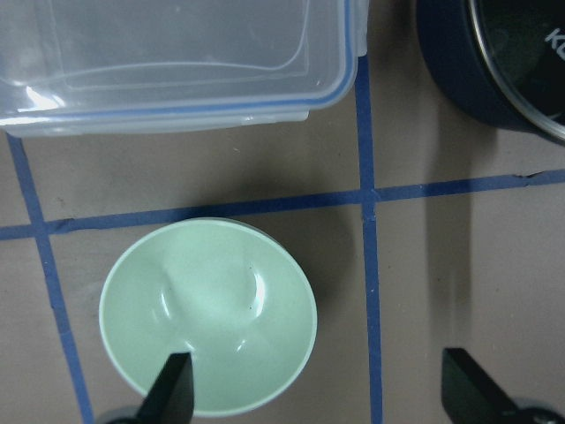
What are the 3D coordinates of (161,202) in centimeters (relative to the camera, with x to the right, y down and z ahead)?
(-8.7, -0.7, 29.4)

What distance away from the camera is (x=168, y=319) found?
304 mm

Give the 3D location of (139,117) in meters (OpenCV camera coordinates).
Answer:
(-0.072, -0.047, 0.203)

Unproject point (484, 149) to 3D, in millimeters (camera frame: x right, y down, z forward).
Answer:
(140, -44, 288)

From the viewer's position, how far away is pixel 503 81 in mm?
190

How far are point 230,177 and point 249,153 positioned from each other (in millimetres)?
21

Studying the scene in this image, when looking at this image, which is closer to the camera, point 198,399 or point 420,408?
point 198,399

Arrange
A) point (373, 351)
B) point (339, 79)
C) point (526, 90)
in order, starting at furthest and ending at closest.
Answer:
point (373, 351), point (526, 90), point (339, 79)

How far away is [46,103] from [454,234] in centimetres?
30.0

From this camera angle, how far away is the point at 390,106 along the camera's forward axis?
0.917 ft

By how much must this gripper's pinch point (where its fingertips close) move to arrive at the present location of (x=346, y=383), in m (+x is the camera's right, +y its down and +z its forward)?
(0.039, 0.082, 0.174)

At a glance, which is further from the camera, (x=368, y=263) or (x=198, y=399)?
(x=368, y=263)

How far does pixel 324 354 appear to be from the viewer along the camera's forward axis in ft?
1.07

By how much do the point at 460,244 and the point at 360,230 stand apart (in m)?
0.08

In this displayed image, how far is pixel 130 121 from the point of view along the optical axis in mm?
205

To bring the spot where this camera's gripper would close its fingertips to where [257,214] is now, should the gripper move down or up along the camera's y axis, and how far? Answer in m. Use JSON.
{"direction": "up", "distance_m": 0.056}

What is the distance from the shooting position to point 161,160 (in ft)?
0.94

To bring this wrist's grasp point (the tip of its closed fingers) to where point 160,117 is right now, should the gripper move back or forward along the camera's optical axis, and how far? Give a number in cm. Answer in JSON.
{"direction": "forward", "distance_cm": 4.4}

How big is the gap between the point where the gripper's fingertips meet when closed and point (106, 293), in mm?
150

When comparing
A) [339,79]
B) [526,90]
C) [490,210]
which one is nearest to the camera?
[339,79]

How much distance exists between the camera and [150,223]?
0.975ft

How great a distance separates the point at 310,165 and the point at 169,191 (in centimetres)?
10.2

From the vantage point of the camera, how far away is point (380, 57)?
0.27 m

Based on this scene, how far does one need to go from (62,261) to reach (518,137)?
0.34 meters

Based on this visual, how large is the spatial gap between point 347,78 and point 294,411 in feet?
0.89

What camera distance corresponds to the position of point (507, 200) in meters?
0.30

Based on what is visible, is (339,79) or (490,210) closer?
(339,79)
